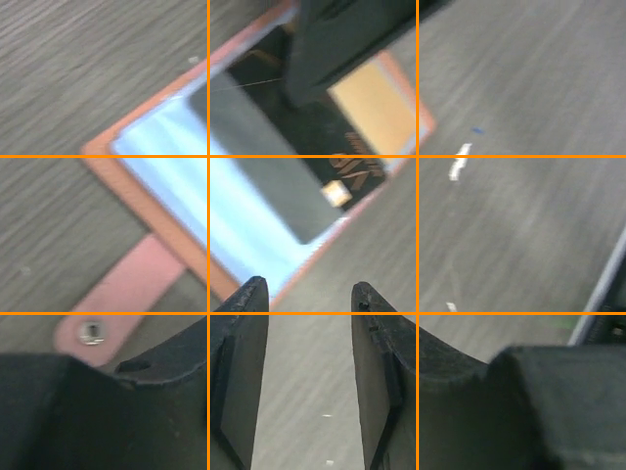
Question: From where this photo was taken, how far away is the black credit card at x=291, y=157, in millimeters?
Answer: 195

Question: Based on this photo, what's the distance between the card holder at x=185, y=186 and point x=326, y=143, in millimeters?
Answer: 68

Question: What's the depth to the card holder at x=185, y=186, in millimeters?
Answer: 179

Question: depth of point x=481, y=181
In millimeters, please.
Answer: 270

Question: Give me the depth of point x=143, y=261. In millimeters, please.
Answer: 176

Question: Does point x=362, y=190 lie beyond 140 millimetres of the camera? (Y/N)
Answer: Y.

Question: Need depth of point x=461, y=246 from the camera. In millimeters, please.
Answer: 259

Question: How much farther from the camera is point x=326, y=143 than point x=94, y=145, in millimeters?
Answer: 30

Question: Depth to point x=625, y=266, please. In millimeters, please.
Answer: 327

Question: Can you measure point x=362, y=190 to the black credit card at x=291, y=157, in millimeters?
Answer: 39

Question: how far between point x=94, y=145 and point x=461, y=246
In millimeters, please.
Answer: 205

